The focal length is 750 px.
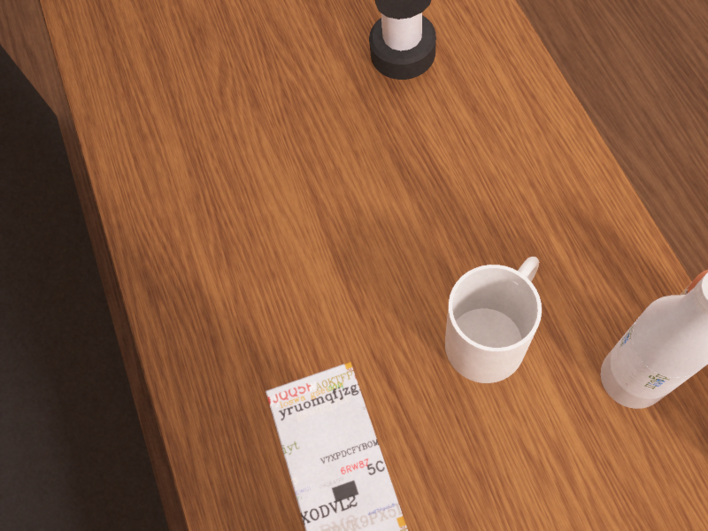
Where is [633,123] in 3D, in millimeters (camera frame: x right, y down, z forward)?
(579, -295, 1560)

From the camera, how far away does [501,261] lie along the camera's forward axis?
75.7 cm

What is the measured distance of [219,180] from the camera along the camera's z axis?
0.82m

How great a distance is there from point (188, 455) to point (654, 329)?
1.402ft

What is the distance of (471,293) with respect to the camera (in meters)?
0.69

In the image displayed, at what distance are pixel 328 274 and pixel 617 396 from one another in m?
0.30

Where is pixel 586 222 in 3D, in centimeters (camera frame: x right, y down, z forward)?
(23.6, -4.4, 76.6)

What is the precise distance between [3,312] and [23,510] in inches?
10.84

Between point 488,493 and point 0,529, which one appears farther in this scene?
point 0,529

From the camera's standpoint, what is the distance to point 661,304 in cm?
56.5

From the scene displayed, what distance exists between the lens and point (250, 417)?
2.352 feet

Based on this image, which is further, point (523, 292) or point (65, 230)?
point (65, 230)

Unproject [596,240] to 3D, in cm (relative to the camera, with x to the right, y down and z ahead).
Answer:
(24.4, -2.5, 75.7)

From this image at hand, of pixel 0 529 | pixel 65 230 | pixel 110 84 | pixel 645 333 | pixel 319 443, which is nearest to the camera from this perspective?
pixel 319 443

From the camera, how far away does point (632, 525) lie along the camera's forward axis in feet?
2.14

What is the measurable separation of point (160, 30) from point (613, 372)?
0.65 m

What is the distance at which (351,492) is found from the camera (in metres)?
0.42

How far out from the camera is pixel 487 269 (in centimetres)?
64.2

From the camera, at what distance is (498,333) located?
0.72 m

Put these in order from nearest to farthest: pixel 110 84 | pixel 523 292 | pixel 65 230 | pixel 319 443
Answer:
pixel 319 443, pixel 523 292, pixel 110 84, pixel 65 230

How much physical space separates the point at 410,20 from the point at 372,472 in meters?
0.52

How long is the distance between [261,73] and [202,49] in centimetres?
8.3

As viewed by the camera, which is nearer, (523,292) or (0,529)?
(523,292)
